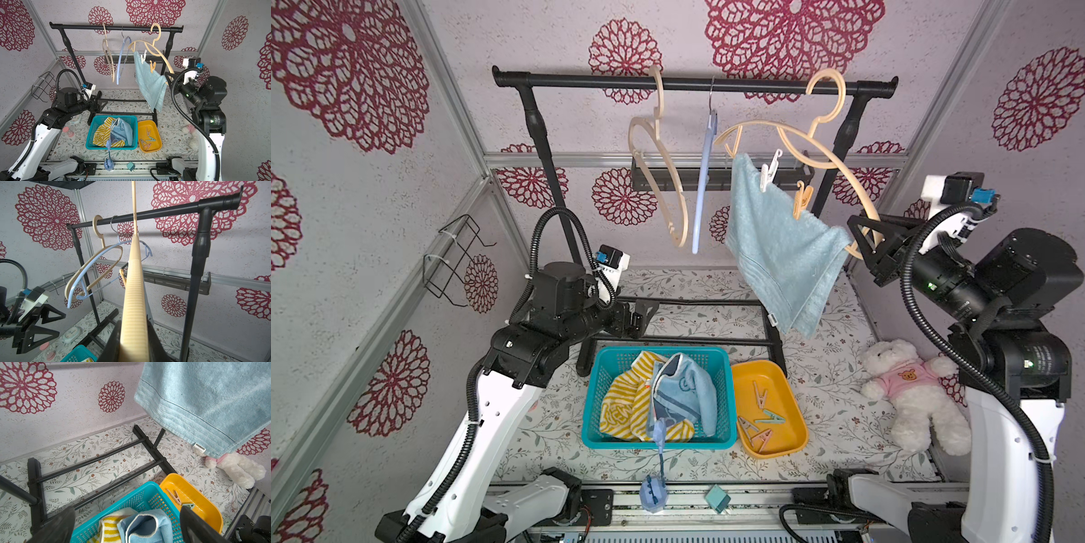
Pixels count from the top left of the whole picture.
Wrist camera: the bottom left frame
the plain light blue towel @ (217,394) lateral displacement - right: 21 centimetres
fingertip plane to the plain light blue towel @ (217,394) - 23 centimetres
